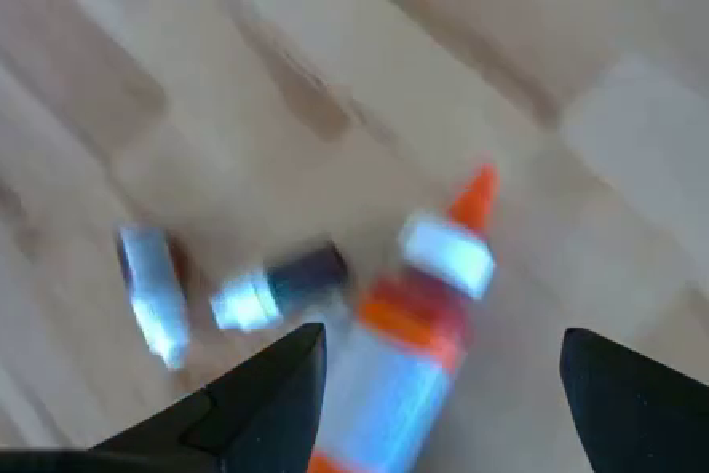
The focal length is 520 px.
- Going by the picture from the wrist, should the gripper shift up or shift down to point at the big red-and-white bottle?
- Down.
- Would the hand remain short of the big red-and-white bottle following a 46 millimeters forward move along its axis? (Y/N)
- N.
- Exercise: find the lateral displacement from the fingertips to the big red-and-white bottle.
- Left by 15 millimeters.
